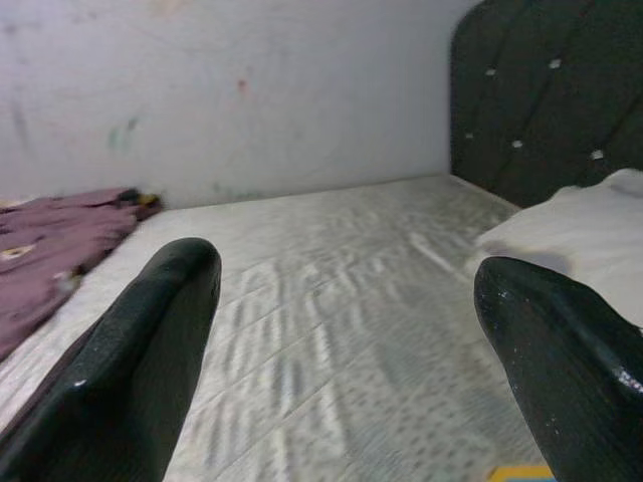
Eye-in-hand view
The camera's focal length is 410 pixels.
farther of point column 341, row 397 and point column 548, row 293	point column 341, row 397
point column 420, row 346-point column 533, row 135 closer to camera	point column 420, row 346
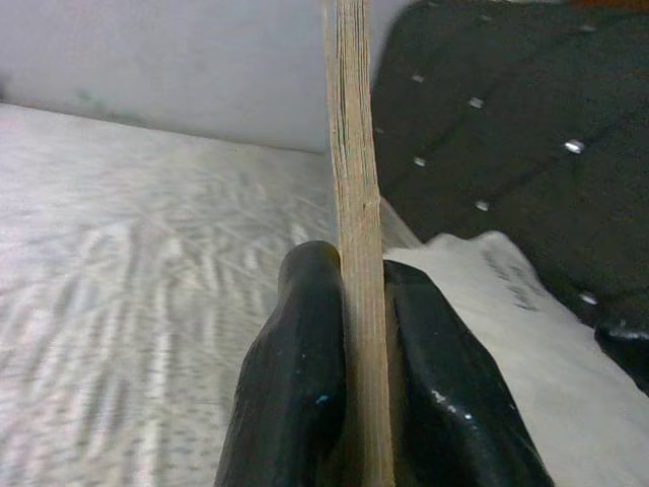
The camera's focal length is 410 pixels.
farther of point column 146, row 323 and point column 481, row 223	point column 481, row 223
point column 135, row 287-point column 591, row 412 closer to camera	point column 591, row 412
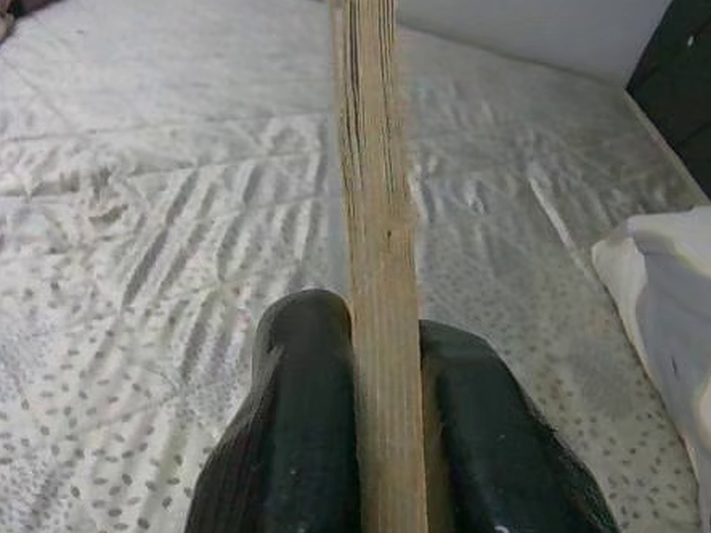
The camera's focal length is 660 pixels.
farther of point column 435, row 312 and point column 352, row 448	point column 435, row 312
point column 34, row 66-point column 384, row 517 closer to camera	point column 384, row 517
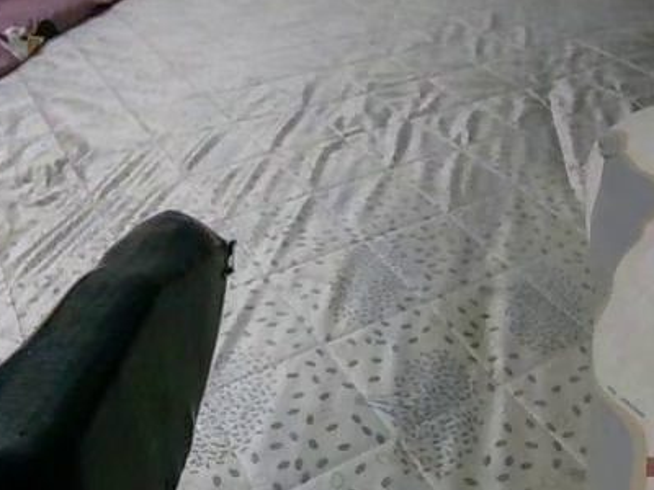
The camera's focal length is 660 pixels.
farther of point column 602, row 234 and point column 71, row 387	point column 602, row 234
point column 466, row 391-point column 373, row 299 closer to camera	point column 466, row 391
